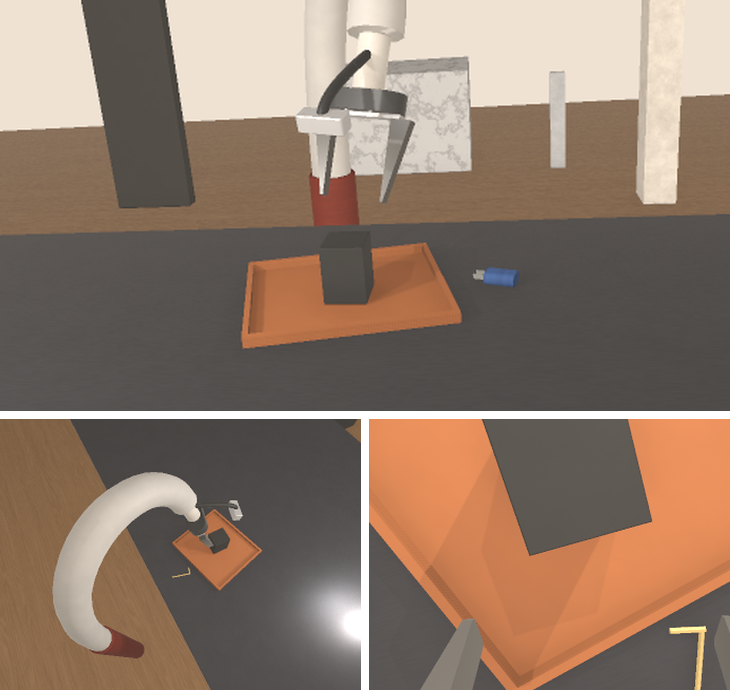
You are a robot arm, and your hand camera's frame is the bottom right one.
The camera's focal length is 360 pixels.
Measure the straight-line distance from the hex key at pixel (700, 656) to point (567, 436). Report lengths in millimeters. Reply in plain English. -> The vector from the hex key at pixel (700, 656) to point (567, 436) has a length of 202 millimeters.
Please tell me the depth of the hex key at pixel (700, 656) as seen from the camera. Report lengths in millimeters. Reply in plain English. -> Measured from the camera, the hex key at pixel (700, 656) is 262 millimeters away.
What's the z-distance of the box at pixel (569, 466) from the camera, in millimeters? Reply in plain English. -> From the lens, the box at pixel (569, 466) is about 141 millimeters away.
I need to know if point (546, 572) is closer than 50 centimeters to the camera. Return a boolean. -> true
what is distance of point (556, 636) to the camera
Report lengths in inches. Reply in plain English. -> Point (556, 636) has a depth from the camera of 10.3 inches.
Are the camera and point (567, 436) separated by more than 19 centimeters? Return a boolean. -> false
